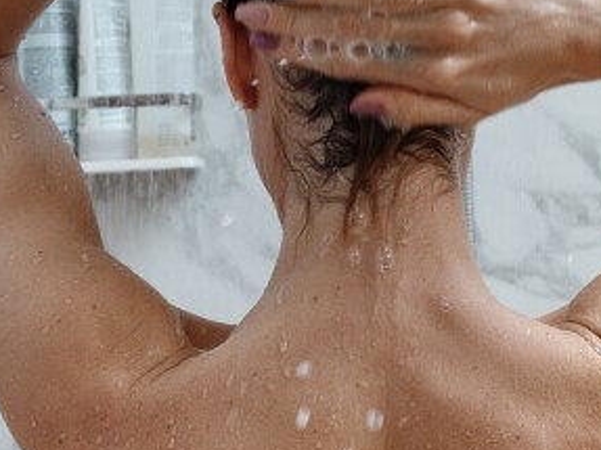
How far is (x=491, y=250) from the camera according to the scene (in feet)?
6.20

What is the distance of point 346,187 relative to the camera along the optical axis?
105cm

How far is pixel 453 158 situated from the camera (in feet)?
3.53

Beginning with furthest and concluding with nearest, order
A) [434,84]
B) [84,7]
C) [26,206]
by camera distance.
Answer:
[84,7]
[26,206]
[434,84]

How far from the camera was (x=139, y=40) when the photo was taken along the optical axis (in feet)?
5.88

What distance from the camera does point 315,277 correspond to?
3.43 feet

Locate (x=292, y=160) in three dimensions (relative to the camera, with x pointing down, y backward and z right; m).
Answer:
(-0.04, -1.08, -0.01)

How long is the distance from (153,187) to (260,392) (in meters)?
0.89

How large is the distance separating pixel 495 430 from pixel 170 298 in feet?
3.01

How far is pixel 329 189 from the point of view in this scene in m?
1.06

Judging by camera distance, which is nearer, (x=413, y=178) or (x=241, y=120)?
(x=413, y=178)

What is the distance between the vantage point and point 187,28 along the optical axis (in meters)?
1.80

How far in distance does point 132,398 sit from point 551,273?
3.07ft

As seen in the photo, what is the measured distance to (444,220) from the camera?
106 cm

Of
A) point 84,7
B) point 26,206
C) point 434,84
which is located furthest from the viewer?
point 84,7

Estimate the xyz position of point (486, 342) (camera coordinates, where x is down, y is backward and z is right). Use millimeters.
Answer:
(76, -1023, 120)

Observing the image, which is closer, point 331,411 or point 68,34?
point 331,411

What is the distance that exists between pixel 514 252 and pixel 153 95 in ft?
1.53

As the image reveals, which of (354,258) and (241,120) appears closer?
(354,258)

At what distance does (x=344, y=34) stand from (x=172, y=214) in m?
0.98

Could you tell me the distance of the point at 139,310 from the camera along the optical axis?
3.56 feet

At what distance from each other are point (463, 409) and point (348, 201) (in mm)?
156

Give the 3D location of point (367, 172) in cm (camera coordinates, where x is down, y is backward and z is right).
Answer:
(-3, -104, 4)
